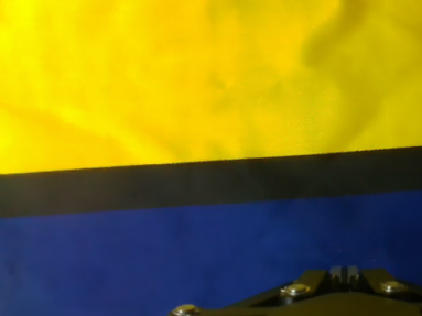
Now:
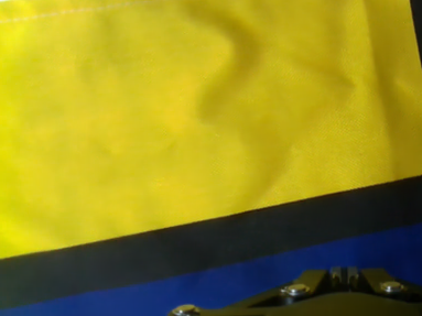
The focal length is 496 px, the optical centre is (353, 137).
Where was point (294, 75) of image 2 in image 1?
[394, 34]
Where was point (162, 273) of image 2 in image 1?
[256, 198]
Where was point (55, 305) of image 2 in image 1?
[160, 213]
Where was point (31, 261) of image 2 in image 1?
[144, 172]
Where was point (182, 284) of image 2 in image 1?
[272, 210]
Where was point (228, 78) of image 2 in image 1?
[334, 30]
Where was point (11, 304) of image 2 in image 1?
[122, 207]
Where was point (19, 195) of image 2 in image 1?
[141, 112]
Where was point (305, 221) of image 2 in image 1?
[388, 169]
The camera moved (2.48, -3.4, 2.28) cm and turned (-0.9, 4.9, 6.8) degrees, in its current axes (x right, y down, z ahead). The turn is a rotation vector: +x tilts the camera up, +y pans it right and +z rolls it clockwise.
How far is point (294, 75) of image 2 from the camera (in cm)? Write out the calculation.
In image 1: (394, 34)
Lens distortion: small
Corrected for the turn = (394, 34) rotated by (0.9, -4.9, -6.8) degrees = (339, 24)
Parallax in y = 24 − 75 = -51 px
Pixels from centre = 24 − 137 = -113 px
Depth = (focal length × move down − pixels from centre × move ahead) ÷ parallax = (496 × (-3.4) − (-113) × 2.28) ÷ (-51) = (-1686.4 − (-257.64)) ÷ (-51) = -1428.76 ÷ (-51) = 28.0 cm
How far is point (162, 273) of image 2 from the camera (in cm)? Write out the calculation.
In image 1: (256, 198)
Lens distortion: small
Corrected for the turn = (256, 198) rotated by (0.9, -4.9, -6.8) degrees = (219, 205)
Parallax in y = 205 − 273 = -68 px
Pixels from centre = 205 − 137 = 68 px
Depth = (focal length × move down − pixels from centre × move ahead) ÷ parallax = (496 × (-3.4) − 68 × 2.28) ÷ (-68) = (-1686.4 − 155.04) ÷ (-68) = -1841.44 ÷ (-68) = 27.1 cm
